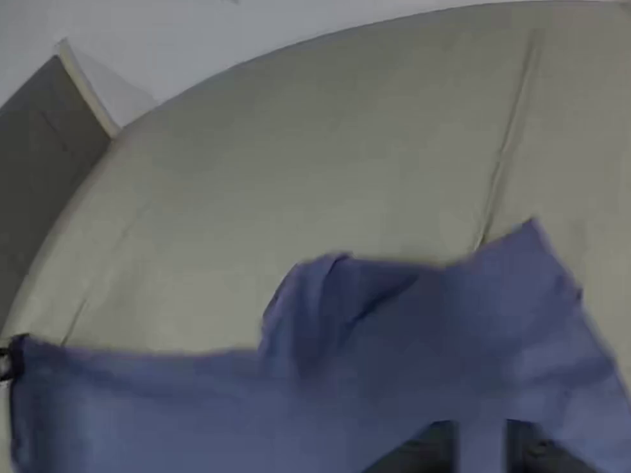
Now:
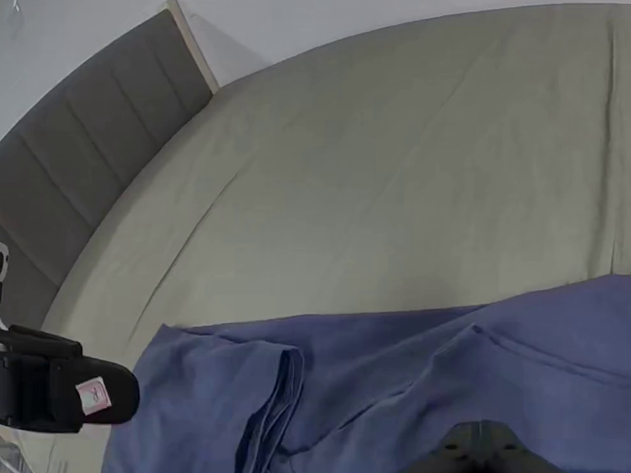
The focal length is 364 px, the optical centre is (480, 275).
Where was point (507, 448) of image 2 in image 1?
on the gripper
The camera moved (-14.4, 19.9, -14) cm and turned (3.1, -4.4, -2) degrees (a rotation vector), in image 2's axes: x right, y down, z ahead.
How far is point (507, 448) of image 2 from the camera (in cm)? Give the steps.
Match in image 1: it moves with the camera, so can't triangulate
Estimated depth ≈ 8.5 cm
